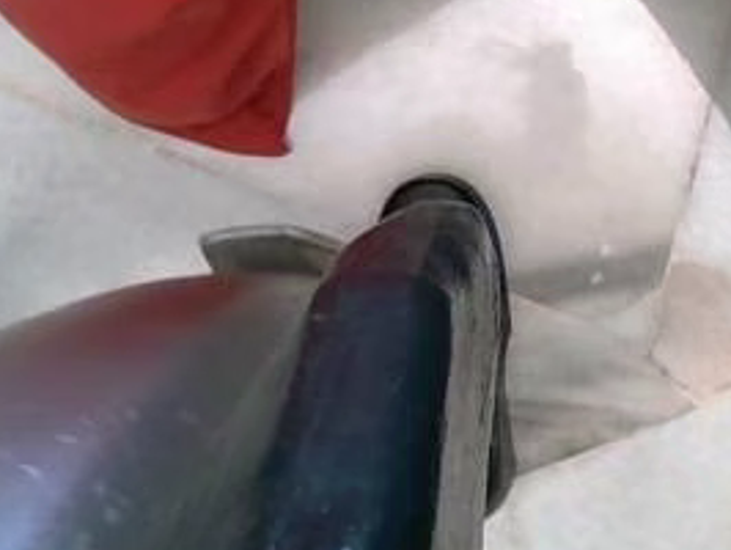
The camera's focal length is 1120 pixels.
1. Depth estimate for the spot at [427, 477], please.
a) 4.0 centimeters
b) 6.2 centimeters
b
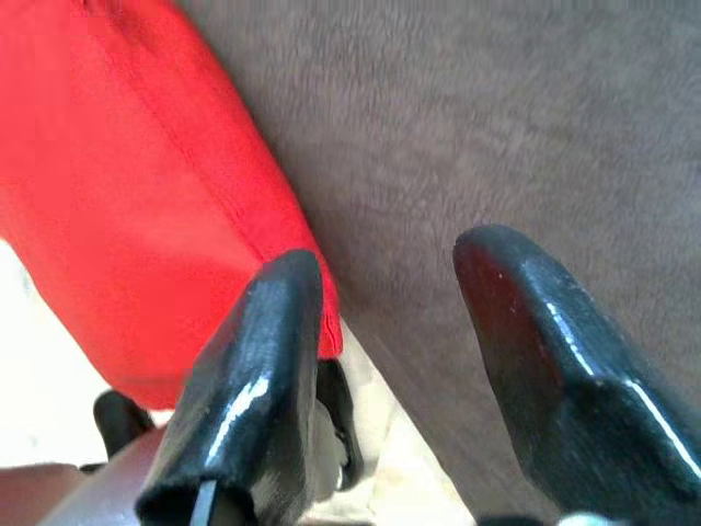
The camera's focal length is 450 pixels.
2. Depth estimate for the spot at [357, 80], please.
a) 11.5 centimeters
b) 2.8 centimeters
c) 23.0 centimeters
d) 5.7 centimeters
c
